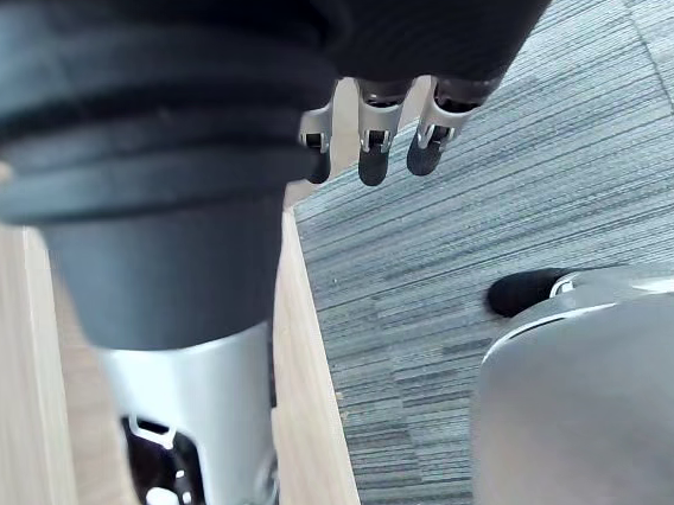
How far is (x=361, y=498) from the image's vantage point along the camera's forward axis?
58.9cm

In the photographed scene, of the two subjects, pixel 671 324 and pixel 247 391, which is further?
pixel 671 324

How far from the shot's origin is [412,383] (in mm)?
583

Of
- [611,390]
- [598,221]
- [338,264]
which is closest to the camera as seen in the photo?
[611,390]

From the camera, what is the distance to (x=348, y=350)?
2.075 feet

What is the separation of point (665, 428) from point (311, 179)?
160 millimetres

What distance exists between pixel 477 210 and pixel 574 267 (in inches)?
6.09

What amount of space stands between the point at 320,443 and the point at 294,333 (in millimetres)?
186

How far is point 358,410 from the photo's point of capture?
0.61 meters

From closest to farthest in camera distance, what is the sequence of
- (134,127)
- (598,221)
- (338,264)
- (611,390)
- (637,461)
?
1. (134,127)
2. (637,461)
3. (611,390)
4. (598,221)
5. (338,264)

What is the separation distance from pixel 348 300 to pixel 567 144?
41.3 centimetres

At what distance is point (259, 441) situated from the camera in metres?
0.07

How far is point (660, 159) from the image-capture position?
495 millimetres

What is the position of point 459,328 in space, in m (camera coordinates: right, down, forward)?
(0.192, 0.121, 0.565)

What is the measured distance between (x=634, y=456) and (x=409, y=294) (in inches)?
19.58

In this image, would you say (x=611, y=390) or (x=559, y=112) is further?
(x=559, y=112)

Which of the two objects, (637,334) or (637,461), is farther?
(637,334)

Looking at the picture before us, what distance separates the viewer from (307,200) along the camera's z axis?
70.2cm

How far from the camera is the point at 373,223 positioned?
64.3 centimetres

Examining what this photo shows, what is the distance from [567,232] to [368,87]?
511 mm

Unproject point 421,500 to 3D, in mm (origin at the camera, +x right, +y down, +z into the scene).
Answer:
(133, 393, 554)

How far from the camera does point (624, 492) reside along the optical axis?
10.0cm

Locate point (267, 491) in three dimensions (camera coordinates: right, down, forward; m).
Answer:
(-0.015, 0.051, 0.073)
